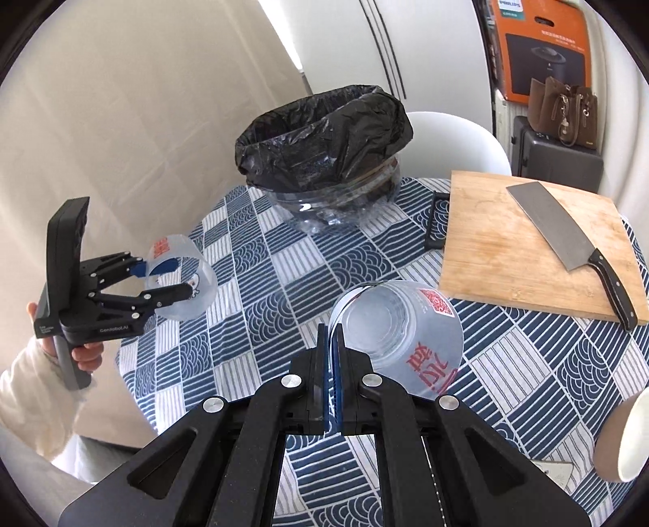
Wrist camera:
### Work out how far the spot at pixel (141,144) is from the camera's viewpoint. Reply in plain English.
558 mm or so.

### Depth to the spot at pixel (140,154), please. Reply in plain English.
Approximately 565 mm.

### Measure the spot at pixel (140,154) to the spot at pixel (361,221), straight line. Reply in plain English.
726 mm or so.

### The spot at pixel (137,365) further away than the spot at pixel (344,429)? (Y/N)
Y

